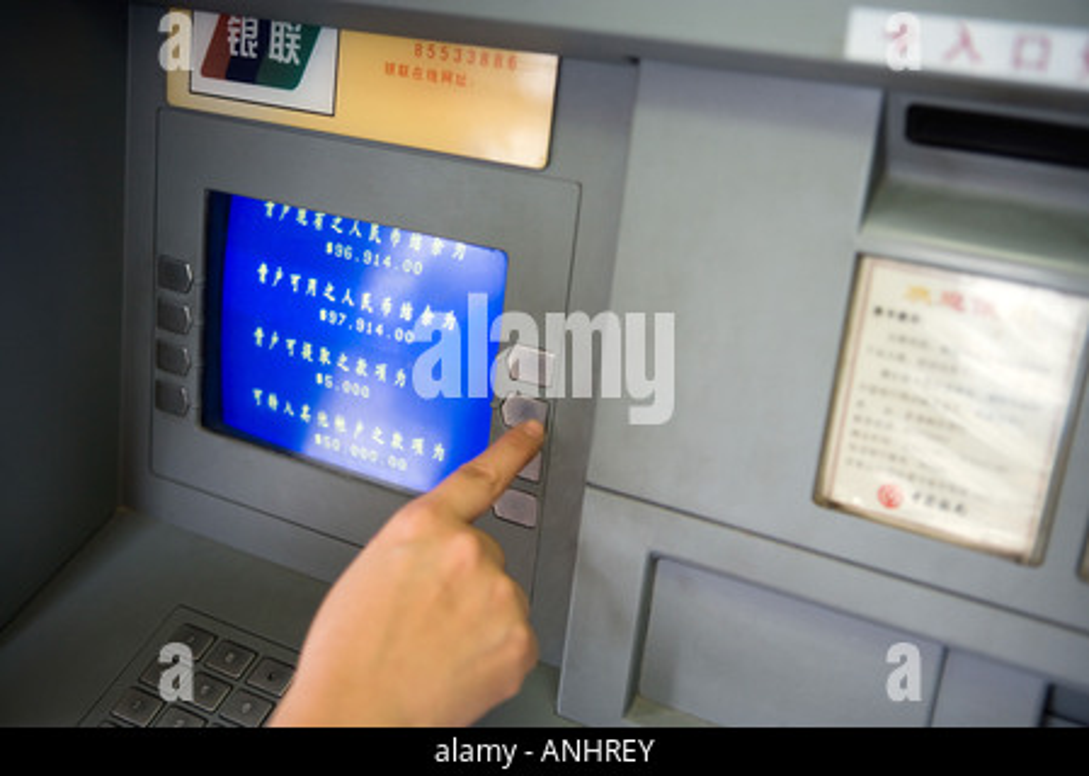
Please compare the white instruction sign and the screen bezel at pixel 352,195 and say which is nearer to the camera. Going with the white instruction sign.
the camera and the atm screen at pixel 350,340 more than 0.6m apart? yes
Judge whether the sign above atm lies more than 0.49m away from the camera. yes
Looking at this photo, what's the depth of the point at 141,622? That's 1.245m.
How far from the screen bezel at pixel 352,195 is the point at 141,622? Just about 0.372m.
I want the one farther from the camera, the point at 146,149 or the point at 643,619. The point at 146,149 sits farther back.
